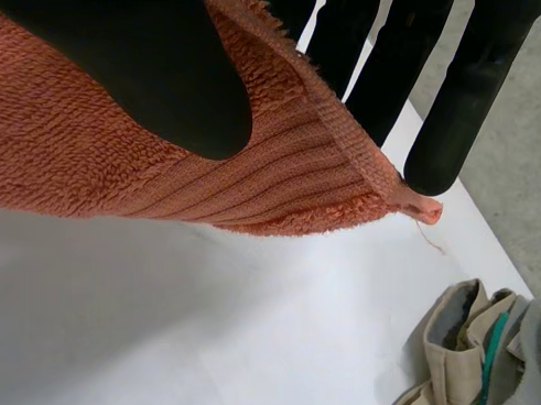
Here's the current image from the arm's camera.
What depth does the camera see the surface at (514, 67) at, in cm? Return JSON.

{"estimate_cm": 57.1}

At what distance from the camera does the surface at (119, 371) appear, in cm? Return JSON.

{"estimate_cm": 21.3}

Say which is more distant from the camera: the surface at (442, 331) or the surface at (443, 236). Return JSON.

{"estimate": "surface at (443, 236)"}

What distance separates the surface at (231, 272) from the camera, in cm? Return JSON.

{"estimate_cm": 28.3}

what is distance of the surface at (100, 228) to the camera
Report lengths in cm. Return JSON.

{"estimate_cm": 23.9}

